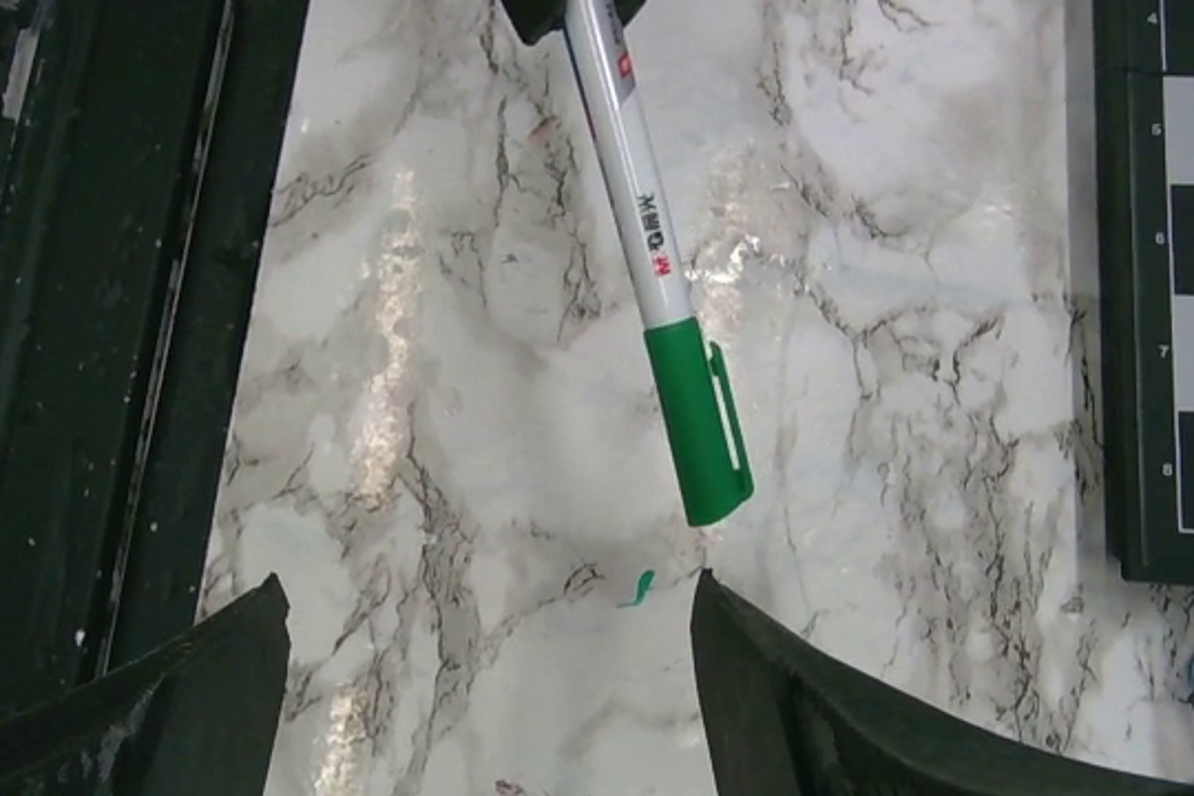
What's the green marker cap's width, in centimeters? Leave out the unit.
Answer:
1.4
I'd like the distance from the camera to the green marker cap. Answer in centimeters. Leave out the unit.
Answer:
17.2
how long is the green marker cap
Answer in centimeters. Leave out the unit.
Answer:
4.0
